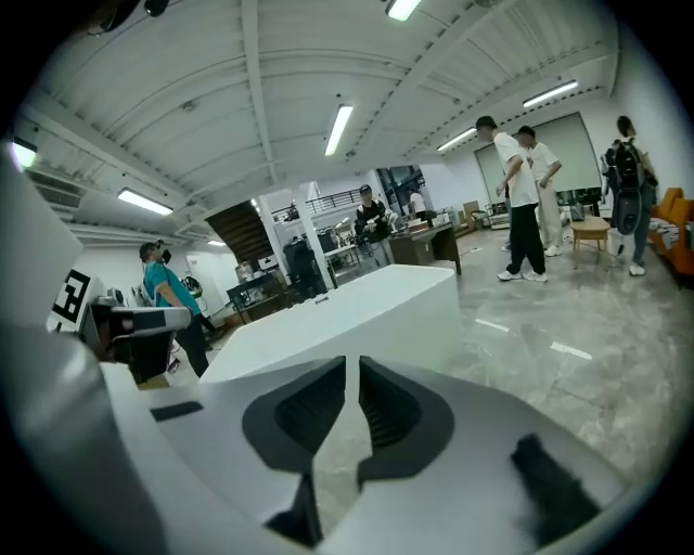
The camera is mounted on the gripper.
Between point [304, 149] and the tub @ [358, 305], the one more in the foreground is the tub @ [358, 305].
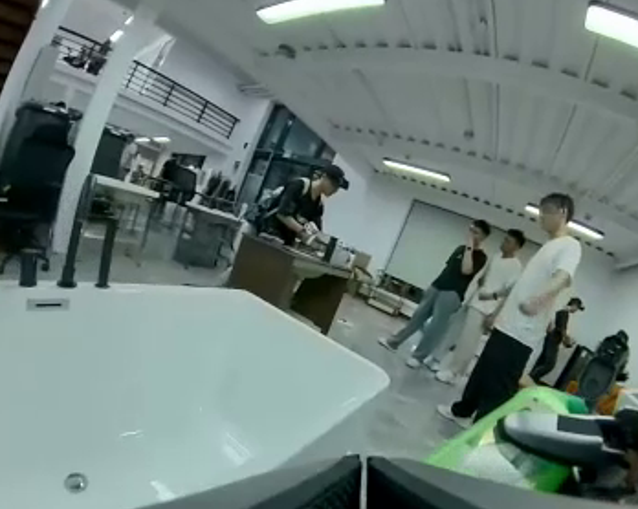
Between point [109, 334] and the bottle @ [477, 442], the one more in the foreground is the bottle @ [477, 442].
